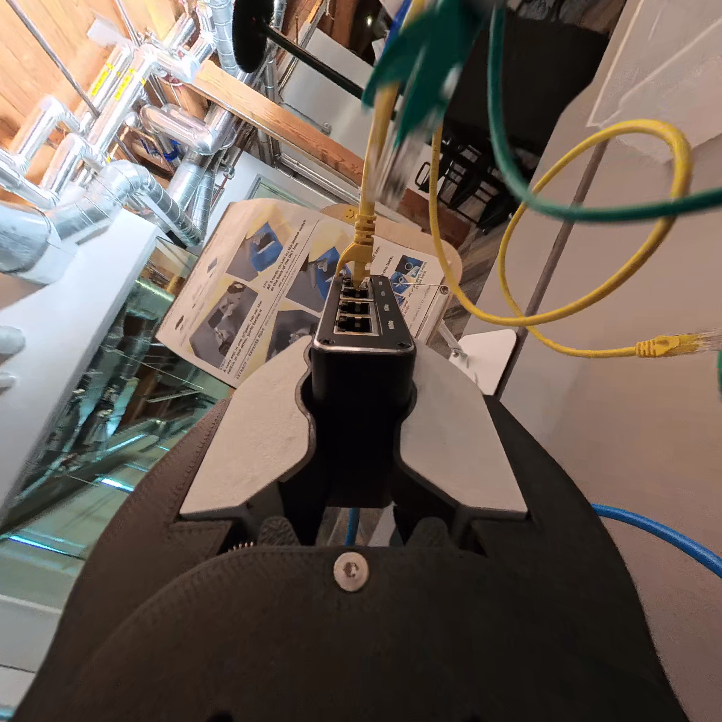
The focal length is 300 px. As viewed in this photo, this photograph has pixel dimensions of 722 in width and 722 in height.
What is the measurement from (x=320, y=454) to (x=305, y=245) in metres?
0.407

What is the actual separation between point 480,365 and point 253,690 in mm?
496

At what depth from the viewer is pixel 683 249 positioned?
0.281 m

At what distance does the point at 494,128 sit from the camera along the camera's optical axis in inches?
5.37

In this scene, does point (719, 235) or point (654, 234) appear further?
point (719, 235)

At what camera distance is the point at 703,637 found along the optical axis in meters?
0.171

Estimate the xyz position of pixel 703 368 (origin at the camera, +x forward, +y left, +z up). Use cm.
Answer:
(22.8, -25.7, -0.6)

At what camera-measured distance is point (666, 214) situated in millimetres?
73

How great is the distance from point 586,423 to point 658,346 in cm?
15.9

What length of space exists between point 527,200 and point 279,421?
13.3 cm

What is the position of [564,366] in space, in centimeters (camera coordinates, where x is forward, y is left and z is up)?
(34.3, -23.0, -0.6)

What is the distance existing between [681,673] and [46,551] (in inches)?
189.05

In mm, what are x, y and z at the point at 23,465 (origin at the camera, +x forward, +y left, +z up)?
(2215, 2468, -766)

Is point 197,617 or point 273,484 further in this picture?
point 273,484

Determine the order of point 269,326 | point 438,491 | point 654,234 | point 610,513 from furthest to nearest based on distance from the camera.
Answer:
point 269,326
point 610,513
point 654,234
point 438,491

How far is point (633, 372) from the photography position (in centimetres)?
27.2

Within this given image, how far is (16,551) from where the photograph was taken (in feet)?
9.687

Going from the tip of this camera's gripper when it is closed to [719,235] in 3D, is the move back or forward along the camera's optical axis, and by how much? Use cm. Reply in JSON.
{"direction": "forward", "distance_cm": 11.5}

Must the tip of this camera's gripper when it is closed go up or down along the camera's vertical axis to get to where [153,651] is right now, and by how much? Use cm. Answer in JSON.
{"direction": "down", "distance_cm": 4.9}

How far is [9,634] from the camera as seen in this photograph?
2080 mm

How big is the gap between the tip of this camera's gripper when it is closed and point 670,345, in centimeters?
16.2

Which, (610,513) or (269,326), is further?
(269,326)

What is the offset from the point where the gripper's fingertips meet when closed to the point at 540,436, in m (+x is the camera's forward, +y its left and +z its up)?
(0.187, -0.196, -0.091)

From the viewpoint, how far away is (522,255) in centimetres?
53.1

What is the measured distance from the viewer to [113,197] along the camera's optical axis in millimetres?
2185

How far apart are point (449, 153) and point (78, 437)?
4.543 m

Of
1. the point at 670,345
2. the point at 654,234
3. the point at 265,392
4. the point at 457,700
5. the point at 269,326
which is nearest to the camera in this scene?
the point at 457,700
